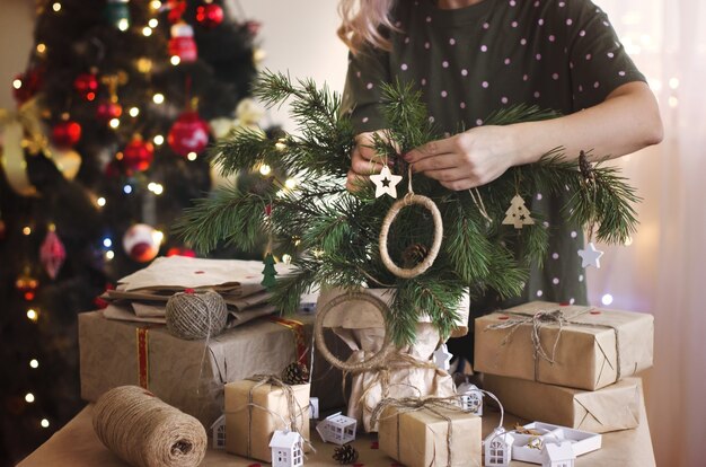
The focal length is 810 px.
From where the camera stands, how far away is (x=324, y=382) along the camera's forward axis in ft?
3.38

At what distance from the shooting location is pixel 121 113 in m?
2.49

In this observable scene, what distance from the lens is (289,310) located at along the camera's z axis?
94 cm

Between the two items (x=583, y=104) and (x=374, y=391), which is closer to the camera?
(x=374, y=391)

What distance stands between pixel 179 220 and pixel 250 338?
170mm

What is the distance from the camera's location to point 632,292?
6.56 ft

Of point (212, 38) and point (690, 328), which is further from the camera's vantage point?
point (212, 38)

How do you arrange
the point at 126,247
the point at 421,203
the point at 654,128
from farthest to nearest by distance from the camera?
the point at 126,247 → the point at 654,128 → the point at 421,203

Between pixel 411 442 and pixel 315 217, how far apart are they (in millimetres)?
273

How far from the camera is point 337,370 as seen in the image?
41.0 inches

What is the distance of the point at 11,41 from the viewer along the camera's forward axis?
2752 mm

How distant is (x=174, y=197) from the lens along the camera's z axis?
251cm

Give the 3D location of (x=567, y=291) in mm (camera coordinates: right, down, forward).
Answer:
(320, 86, 1198)

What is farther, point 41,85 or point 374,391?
point 41,85

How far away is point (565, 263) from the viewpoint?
1193 mm

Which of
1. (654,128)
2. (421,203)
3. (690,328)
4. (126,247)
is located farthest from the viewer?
(126,247)

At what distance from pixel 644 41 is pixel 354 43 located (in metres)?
0.97

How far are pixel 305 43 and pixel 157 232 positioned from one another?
2.70 feet

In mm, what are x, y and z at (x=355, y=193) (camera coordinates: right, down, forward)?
(3, -43, 871)

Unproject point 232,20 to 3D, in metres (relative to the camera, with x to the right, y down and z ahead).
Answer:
(-0.39, -0.68, 2.59)

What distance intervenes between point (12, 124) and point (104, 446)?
6.15 feet

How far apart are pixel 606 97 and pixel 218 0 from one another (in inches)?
70.0

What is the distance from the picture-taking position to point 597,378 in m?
0.89
